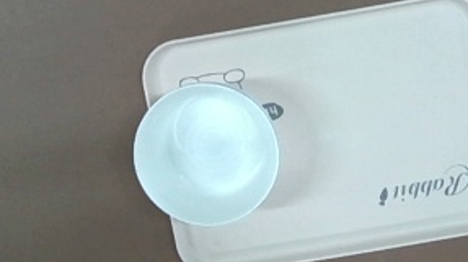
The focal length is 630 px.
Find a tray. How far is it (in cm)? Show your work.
Position in the image: (377, 95)
Edge pixels: (308, 18), (347, 254)
Apparent size = √((347 - 308)² + (254 - 18)²) = 239 px
True size ≈ 22.0 cm
Distance from the camera = focal length × true size / apparent size = 630 × 22.0 / 239 = 58.0 cm
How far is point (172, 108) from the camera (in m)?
0.536
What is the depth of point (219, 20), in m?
0.562
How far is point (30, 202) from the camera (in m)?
0.582
